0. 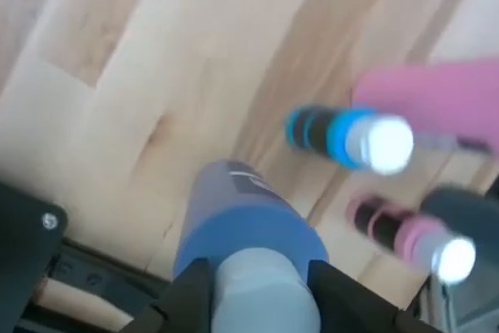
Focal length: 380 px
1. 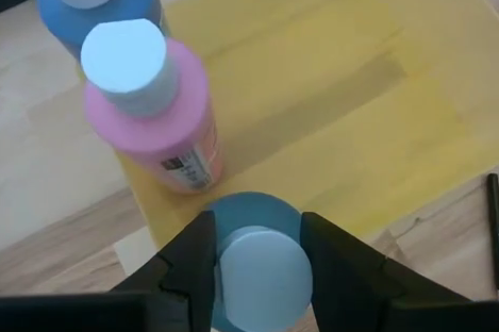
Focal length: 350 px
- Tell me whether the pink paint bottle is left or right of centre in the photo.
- left
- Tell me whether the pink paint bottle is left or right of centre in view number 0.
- right
